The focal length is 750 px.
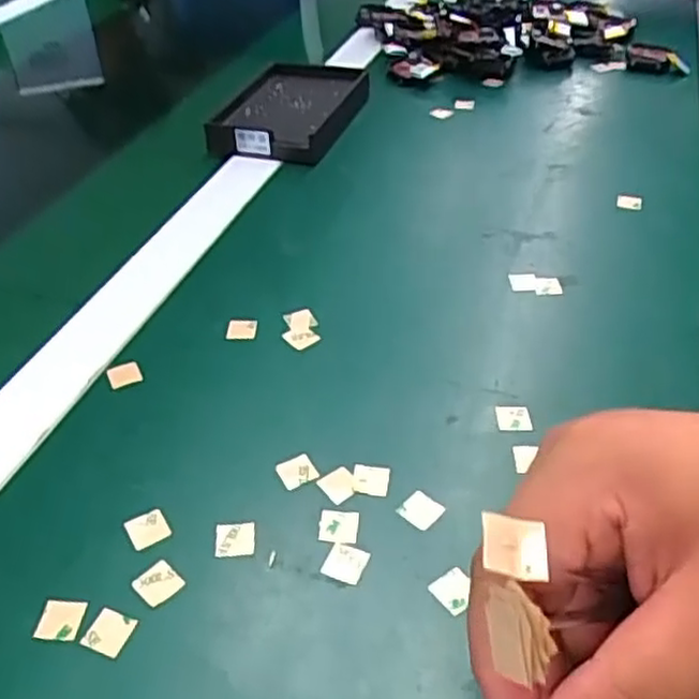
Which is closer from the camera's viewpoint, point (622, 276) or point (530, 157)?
point (622, 276)

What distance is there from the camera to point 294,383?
0.382 meters

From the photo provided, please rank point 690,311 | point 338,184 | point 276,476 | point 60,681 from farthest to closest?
point 338,184 → point 690,311 → point 276,476 → point 60,681

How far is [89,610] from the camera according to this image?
0.283m

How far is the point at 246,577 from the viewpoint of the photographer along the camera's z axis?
11.55 inches

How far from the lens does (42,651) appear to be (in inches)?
10.66

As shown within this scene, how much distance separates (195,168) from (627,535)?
456 millimetres

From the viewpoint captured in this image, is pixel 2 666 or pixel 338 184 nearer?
pixel 2 666

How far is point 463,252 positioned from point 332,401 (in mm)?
151

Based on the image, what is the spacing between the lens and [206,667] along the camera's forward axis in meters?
0.266

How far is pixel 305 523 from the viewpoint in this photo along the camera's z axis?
1.022 ft

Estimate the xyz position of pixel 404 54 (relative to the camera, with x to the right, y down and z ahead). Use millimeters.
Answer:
(51, -271, 686)

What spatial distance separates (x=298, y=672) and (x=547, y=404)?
0.569 feet

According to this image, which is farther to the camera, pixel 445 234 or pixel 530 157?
pixel 530 157

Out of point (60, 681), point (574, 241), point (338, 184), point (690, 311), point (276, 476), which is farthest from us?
point (338, 184)

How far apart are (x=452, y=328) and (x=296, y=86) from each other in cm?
31.6

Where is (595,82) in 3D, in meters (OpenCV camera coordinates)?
(0.221, -0.240, 0.672)

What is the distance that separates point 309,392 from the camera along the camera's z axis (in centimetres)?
37.6

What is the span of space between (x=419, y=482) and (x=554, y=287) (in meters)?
0.164

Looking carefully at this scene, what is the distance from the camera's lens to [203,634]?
275 millimetres

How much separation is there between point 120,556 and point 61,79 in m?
1.003

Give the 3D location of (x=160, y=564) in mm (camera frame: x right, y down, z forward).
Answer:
(-75, 85, 297)

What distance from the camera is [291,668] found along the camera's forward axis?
0.265 m
